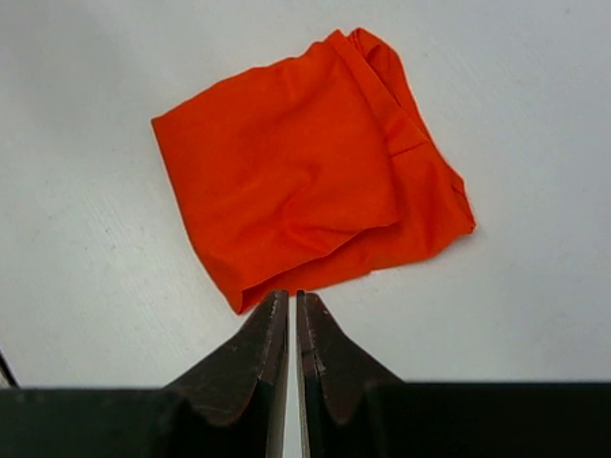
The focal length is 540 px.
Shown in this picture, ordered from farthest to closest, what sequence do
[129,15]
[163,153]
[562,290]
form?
[129,15] → [163,153] → [562,290]

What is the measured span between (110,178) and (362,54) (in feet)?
0.852

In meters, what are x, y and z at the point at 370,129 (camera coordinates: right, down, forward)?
(0.054, -0.084, 0.452)

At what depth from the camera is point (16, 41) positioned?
0.532 metres

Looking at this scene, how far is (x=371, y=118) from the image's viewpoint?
457mm

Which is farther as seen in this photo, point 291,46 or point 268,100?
point 291,46

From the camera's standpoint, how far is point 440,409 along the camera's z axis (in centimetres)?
3.3

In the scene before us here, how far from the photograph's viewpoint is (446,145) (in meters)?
0.474

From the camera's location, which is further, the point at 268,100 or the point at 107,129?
the point at 107,129

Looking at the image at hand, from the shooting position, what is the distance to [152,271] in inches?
19.12

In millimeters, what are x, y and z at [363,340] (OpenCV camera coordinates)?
(50, 96, 459)

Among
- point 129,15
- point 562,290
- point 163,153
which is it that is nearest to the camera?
point 562,290

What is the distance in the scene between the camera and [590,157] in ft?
1.510

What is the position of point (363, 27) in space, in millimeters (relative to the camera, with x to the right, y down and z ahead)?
(54, -187, 496)

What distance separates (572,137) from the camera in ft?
1.523

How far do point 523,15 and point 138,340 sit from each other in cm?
45.5

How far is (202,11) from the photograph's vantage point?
515mm

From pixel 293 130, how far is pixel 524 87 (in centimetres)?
20.9

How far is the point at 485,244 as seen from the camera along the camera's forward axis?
459 mm

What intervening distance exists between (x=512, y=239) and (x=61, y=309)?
16.15 inches

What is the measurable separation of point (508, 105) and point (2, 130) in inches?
19.07

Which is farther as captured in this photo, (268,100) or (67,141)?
(67,141)

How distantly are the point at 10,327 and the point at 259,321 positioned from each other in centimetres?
46.7
